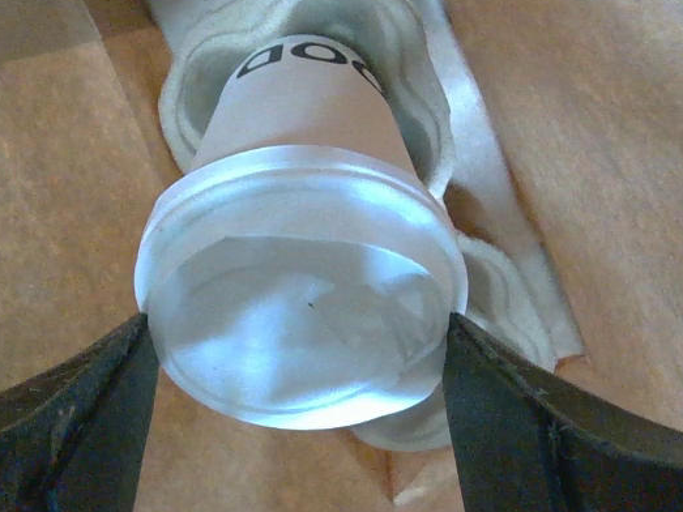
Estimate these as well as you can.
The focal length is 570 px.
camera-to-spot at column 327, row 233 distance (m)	0.122
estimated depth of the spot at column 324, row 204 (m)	0.125
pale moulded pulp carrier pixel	column 419, row 59
